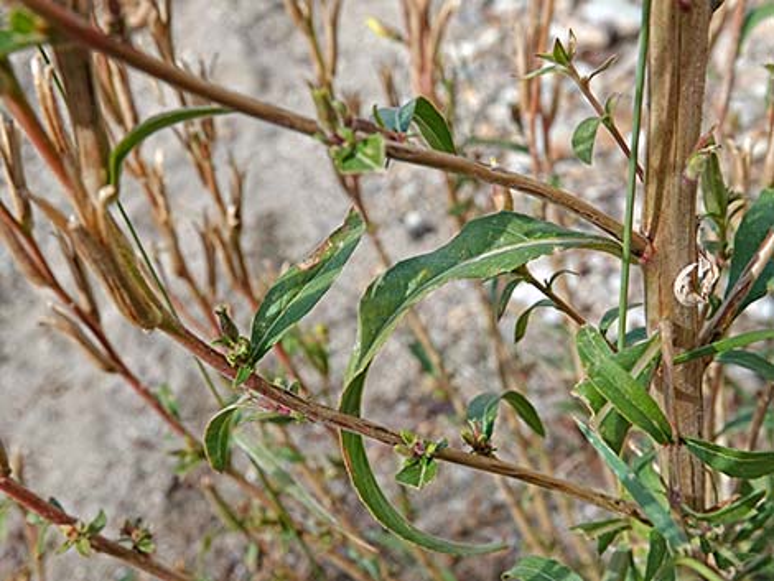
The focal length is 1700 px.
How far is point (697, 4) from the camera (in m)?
0.335
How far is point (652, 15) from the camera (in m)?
0.340
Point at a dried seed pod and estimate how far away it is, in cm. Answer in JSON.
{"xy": [119, 277], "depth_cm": 30.9}
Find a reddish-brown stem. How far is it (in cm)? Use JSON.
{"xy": [391, 435], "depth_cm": 35.4}
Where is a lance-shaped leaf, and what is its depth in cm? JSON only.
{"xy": [410, 288], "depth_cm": 35.2}
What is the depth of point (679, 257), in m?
0.359
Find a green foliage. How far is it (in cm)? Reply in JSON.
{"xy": [302, 288], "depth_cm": 35.8}
